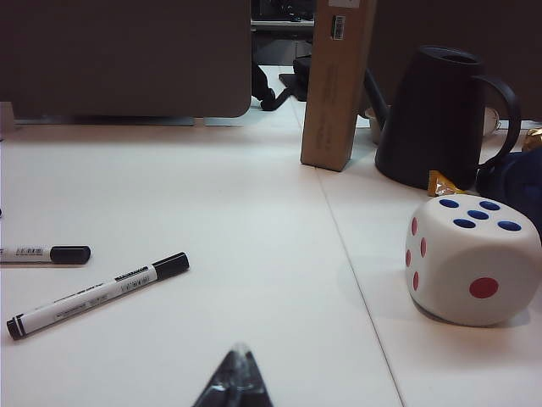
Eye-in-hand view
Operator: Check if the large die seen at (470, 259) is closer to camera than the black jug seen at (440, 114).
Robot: yes
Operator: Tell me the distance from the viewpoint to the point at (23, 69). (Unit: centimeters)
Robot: 68.7 cm
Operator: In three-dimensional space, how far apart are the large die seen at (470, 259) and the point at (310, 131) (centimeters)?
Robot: 35.2 cm
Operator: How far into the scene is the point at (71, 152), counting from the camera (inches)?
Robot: 24.6 in
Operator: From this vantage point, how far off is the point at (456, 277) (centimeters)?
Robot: 29.5 cm
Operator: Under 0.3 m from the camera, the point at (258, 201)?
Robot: no
